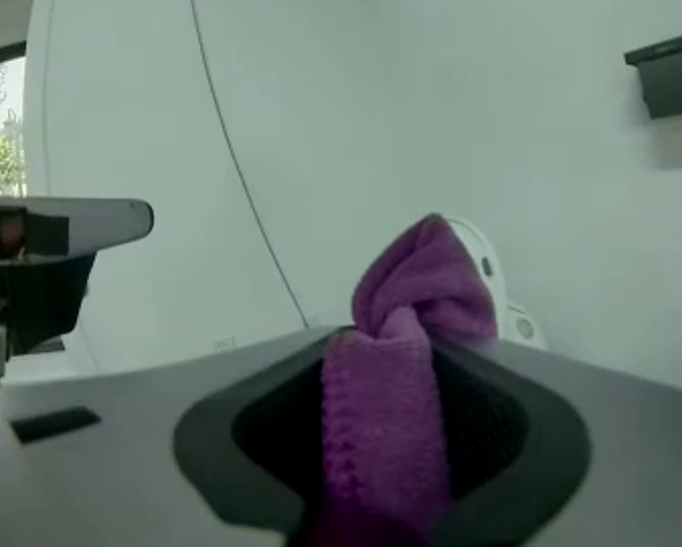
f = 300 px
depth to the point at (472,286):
111 mm
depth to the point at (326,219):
1240 mm
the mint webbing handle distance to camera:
Not found
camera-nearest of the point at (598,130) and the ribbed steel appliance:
Not in this picture
